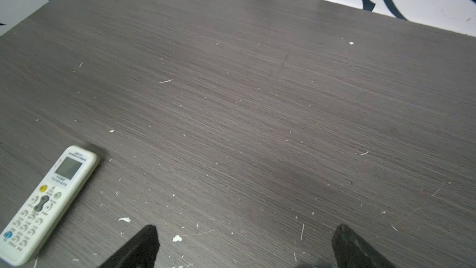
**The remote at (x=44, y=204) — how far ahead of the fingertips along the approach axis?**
Close to 10.8 cm.

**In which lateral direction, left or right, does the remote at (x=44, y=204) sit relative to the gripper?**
The answer is left.

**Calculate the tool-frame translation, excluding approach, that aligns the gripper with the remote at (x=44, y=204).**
The gripper should go 25.4 cm left and 9.7 cm down.

